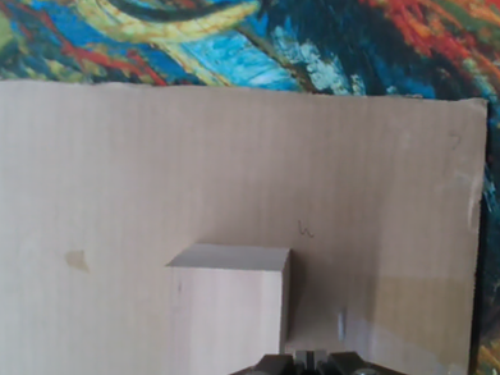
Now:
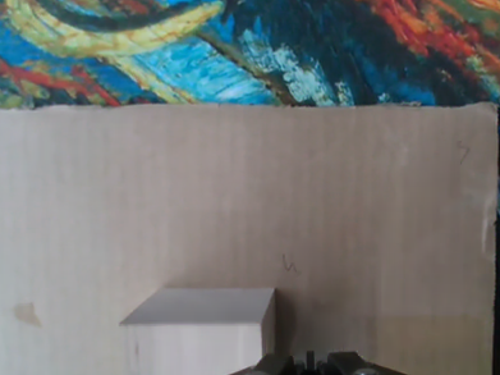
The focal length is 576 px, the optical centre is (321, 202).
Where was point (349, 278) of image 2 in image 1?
[354, 243]
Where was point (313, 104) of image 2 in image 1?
[331, 92]
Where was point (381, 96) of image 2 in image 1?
[389, 88]
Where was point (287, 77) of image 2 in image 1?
[309, 68]
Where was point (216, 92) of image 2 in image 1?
[249, 78]
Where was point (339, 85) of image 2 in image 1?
[354, 77]
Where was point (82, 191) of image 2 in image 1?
[130, 157]
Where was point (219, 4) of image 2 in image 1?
[256, 3]
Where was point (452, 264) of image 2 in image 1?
[442, 235]
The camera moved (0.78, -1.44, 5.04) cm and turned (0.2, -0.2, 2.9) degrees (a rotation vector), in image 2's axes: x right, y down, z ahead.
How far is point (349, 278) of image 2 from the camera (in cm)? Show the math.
Match in image 1: (354, 243)
Lens distortion: small
With the camera's turn undone = (354, 243) rotated by (-0.2, 0.2, -2.9) degrees = (358, 243)
Disparity in y = 243 − 278 = -35 px
Pixels from centre = 243 − 202 = 41 px
Depth = (focal length × move down − pixels from centre × move ahead) / disparity = (576 × (-1.44) − 41 × 5.04) / (-35) = (-829.44 − 206.64) / (-35) = -1036.08 / (-35) = 29.6 cm
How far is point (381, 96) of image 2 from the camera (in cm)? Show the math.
Match in image 1: (389, 88)
Lens distortion: small
With the camera's turn undone = (389, 88) rotated by (-0.2, 0.2, -2.9) degrees = (385, 87)
Disparity in y = 87 − 96 = -9 px, too small to triangulate
Depth ≈ 28.7 cm
